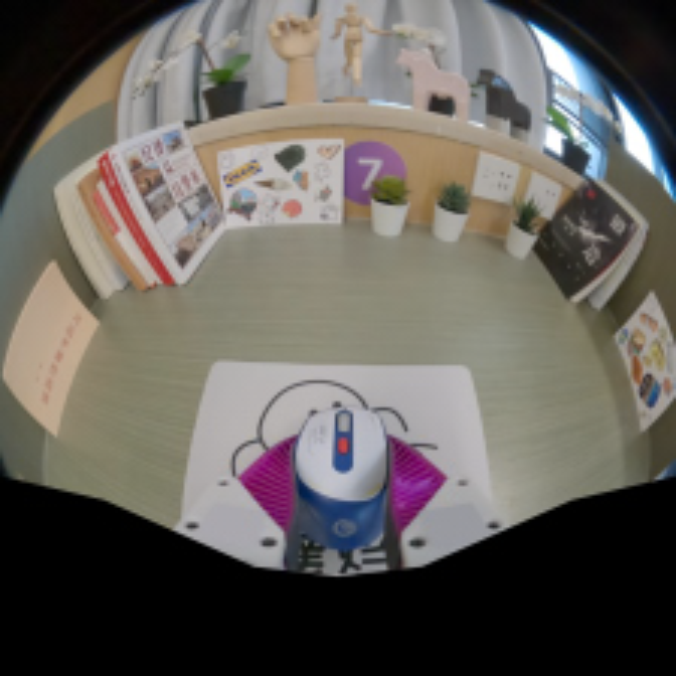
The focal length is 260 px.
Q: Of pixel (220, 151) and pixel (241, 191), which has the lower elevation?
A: Pixel (241, 191) is lower.
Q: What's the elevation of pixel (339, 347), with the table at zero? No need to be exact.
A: It's 0mm up.
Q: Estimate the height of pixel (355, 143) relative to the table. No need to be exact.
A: It's 141mm up.
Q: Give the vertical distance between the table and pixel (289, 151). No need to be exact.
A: It's 131mm up.
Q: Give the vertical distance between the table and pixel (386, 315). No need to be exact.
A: Its height is 0mm.
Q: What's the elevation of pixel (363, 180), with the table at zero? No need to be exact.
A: It's 76mm up.
